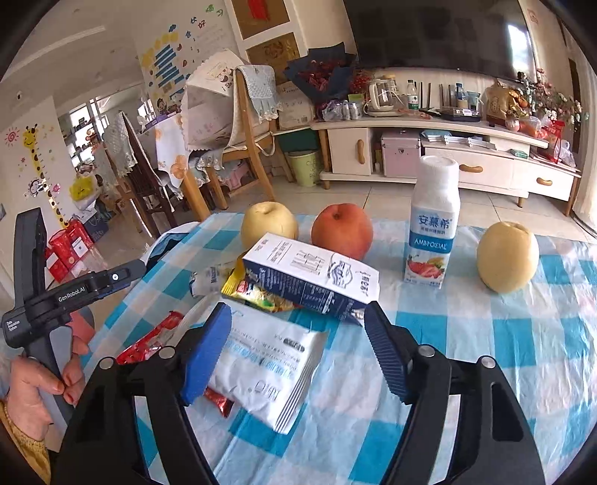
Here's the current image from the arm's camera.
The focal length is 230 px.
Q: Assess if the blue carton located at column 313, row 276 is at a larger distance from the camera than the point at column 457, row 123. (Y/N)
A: N
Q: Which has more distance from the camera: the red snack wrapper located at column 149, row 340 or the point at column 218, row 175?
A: point at column 218, row 175
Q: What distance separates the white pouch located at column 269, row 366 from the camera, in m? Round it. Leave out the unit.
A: 0.16
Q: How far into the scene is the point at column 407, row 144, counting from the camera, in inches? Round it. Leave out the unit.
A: 40
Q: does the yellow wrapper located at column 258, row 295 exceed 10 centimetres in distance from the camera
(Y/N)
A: Y
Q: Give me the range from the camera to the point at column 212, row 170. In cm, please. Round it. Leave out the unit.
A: 143
